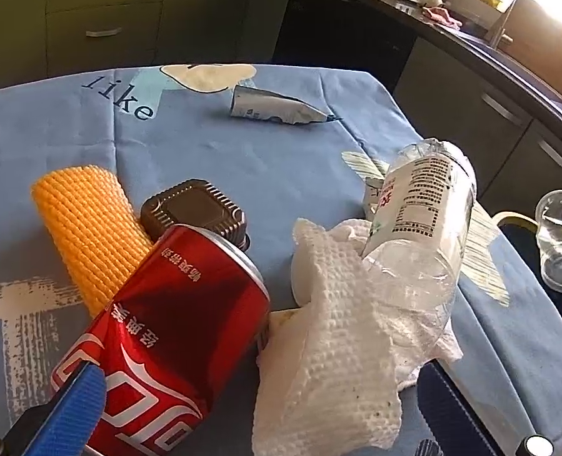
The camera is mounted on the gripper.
Prompt: Which one is farther, camera-wise: the spot at 424,402 or the red can seen at 167,348?
Response: the red can seen at 167,348

Prompt: Does the spot at 508,345 lie beyond 19 cm of the camera? Answer yes or no.
Response: yes

Prompt: camera to the spot at 49,216 distance pls
A rough figure will do.
Response: 20 cm

Prompt: the depth at the spot at 260,75? A rough figure will do.
Response: 45 cm

